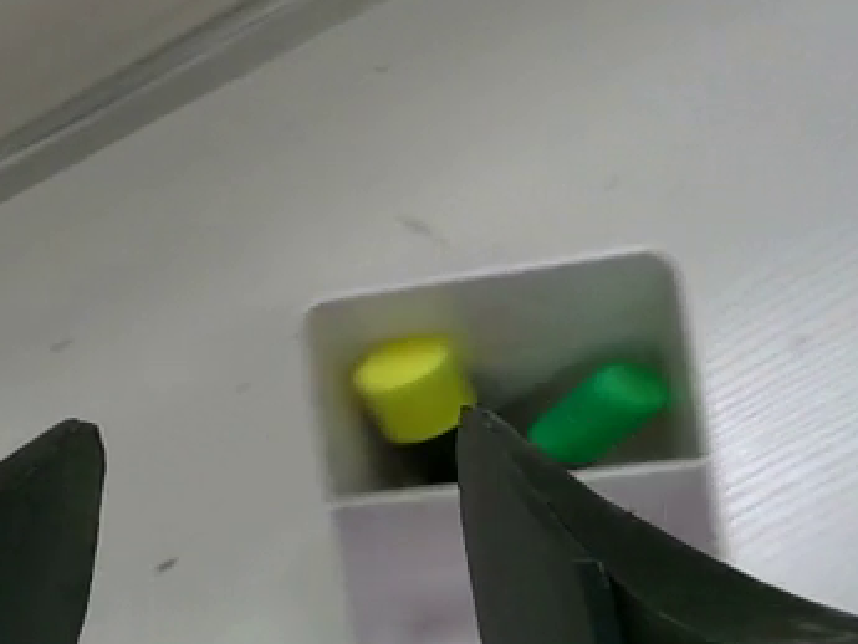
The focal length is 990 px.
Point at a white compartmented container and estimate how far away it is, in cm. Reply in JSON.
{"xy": [404, 590], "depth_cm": 30.4}
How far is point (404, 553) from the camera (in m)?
0.28
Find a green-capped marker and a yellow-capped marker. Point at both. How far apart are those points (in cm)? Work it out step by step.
Green-capped marker: at (600, 411), depth ≈ 26.6 cm
Yellow-capped marker: at (409, 386), depth ≈ 26.6 cm
Gap in the image plane ≈ 5.2 cm
Depth gap = 26.6 − 26.6 = 0.0 cm
Distance = √(gap in the image plane² + depth gap²) = √(5.2² + 0.0²) = 5.2 cm
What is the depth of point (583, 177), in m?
0.40
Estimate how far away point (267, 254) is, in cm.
42.1
